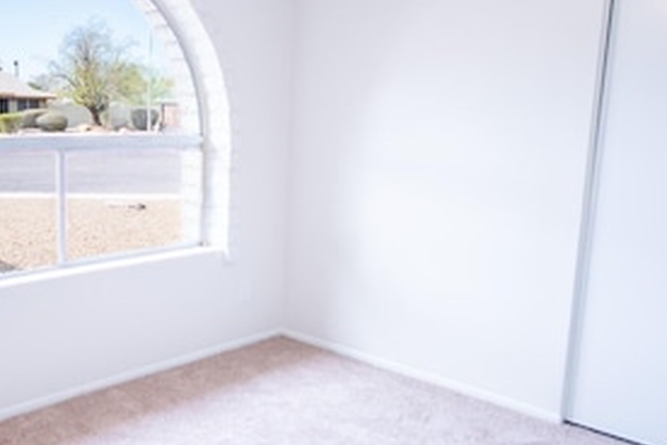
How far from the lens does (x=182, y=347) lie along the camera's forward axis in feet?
11.3

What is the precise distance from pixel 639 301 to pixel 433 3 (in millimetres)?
1583

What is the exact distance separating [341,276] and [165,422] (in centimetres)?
136

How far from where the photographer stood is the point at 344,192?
3.74 meters

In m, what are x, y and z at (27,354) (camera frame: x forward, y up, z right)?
(2.72, -0.58, -1.34)

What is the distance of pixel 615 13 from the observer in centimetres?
296

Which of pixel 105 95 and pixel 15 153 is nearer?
pixel 15 153

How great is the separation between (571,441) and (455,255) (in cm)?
92

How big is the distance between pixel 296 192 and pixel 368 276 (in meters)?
0.67

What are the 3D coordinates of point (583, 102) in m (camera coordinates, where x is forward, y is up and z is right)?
(3.00, 0.49, 0.99)

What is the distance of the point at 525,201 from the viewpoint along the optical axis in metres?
3.18

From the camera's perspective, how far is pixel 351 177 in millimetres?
3701

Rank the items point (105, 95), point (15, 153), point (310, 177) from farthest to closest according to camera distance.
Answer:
point (310, 177)
point (105, 95)
point (15, 153)

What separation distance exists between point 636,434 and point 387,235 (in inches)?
53.5

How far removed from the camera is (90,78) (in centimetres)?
314

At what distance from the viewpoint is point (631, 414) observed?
307 cm

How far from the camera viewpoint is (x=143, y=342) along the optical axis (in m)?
3.25

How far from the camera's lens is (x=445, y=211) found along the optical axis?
340 centimetres

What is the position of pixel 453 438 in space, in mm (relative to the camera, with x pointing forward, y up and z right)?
(2940, -901, 464)

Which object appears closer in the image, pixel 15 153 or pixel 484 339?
pixel 15 153

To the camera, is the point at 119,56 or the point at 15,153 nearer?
the point at 15,153

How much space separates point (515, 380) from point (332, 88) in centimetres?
173

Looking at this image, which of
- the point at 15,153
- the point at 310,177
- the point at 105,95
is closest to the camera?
the point at 15,153
